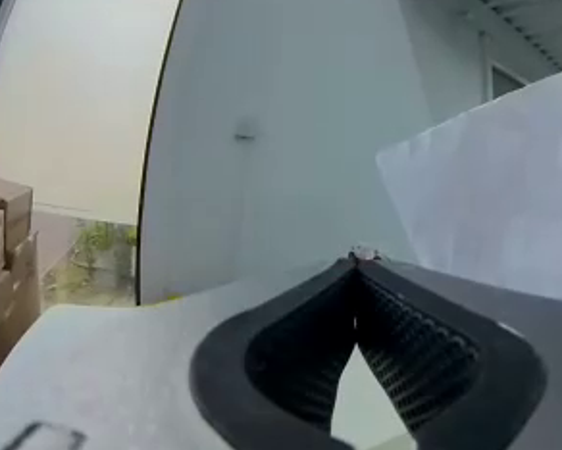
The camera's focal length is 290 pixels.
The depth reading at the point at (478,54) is 1.74 m.
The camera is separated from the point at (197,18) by 1.01 m.
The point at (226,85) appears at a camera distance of 1.13 m.
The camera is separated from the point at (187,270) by 1.25 m.
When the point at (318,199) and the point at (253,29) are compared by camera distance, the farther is the point at (318,199).
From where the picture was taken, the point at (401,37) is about 1.40 m away.
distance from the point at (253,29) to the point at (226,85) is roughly 0.29 m
